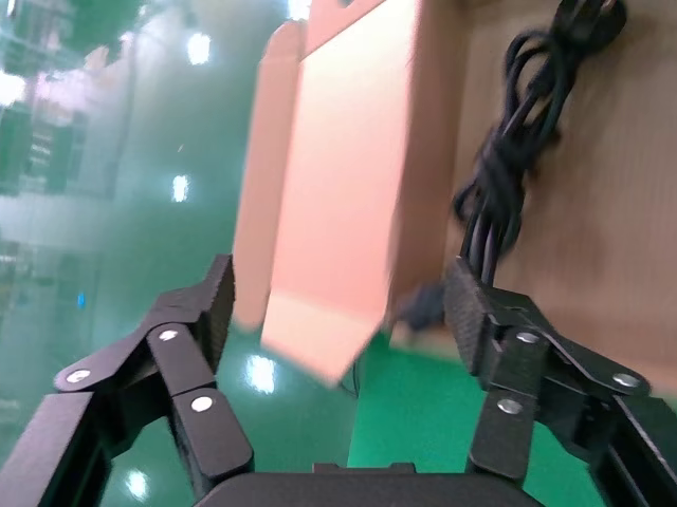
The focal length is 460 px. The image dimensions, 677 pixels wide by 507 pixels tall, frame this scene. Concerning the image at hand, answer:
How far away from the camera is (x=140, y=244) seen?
5.269 ft

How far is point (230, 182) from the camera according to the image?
1.343m

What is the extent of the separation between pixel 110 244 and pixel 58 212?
574 millimetres

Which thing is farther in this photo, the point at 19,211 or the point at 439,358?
the point at 19,211

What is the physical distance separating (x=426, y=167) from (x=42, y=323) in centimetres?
230.5

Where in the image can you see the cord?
[508,148]

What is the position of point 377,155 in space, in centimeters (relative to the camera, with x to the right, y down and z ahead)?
(2.4, -6.3, 29.9)

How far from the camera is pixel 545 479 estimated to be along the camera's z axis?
0.252 m

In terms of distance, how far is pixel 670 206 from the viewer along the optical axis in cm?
23.0

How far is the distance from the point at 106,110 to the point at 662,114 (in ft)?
6.869

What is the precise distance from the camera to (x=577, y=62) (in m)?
0.256

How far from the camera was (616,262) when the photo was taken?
0.242 meters

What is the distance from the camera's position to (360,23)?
0.337 metres

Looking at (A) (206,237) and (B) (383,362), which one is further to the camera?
(A) (206,237)

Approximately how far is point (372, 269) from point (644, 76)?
0.175 metres

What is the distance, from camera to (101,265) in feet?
5.786

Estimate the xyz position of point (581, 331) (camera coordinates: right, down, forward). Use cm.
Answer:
(12.8, 4.1, 24.9)

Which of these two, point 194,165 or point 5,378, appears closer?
point 194,165
